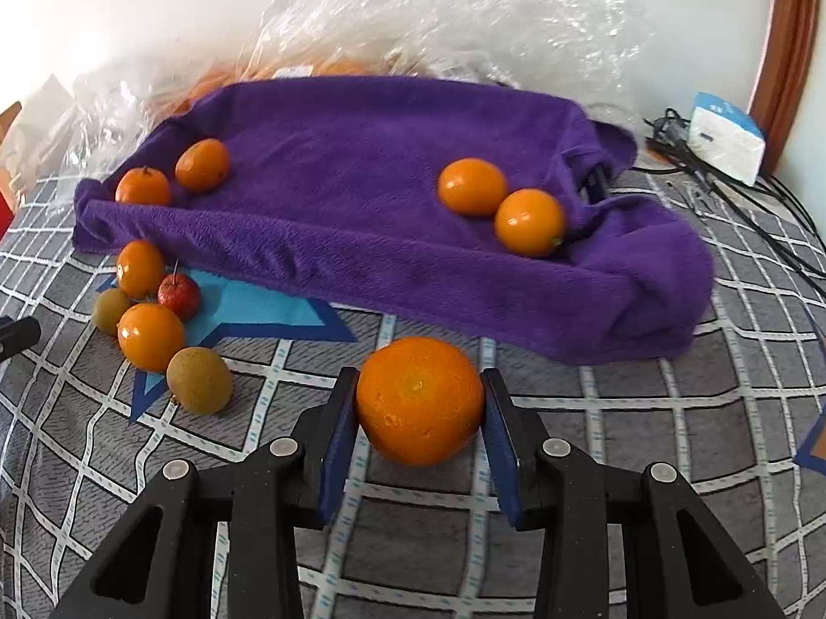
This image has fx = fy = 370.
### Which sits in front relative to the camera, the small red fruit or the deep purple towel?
small red fruit

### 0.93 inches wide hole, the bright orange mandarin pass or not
no

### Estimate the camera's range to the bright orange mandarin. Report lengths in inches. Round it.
4

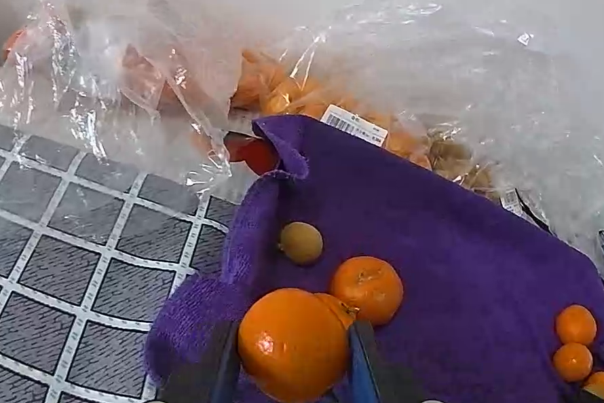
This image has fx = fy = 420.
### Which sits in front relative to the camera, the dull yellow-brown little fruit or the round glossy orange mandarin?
round glossy orange mandarin

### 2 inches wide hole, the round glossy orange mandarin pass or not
yes

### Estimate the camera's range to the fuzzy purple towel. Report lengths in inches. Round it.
12

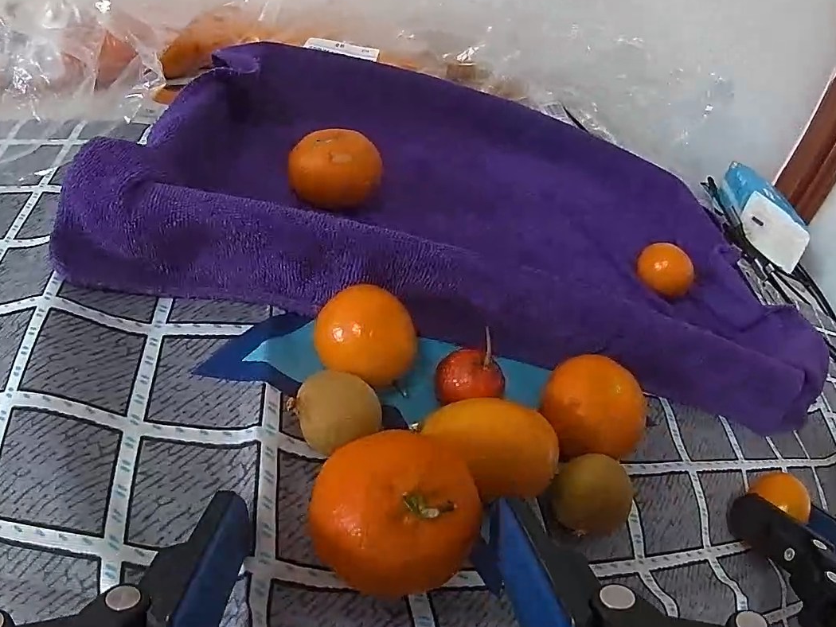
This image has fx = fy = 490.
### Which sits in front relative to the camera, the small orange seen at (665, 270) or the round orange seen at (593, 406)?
round orange

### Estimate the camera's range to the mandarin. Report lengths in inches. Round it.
7

